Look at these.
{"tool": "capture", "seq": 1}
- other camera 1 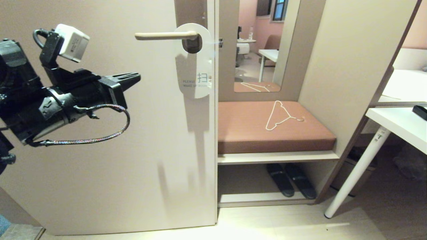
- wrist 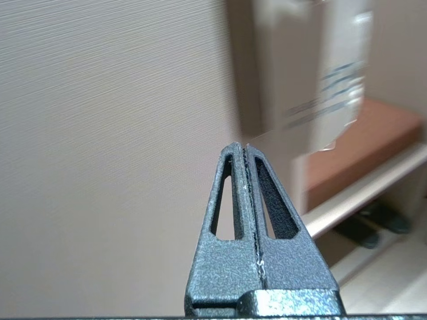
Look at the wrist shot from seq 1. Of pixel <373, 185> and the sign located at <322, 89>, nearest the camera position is the sign located at <322, 89>.
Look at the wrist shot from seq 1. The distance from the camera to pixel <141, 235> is 0.268 m.
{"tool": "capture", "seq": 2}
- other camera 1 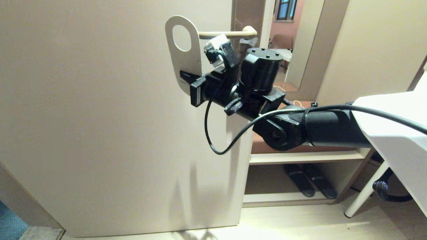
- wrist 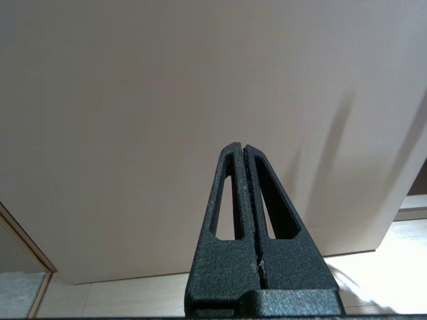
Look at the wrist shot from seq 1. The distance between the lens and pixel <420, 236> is 1.069 m.
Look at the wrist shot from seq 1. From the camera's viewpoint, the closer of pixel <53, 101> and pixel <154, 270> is pixel <53, 101>.
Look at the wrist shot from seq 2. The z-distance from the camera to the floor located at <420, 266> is 0.814 m.
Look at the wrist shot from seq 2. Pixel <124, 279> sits 0.822 m from the camera.
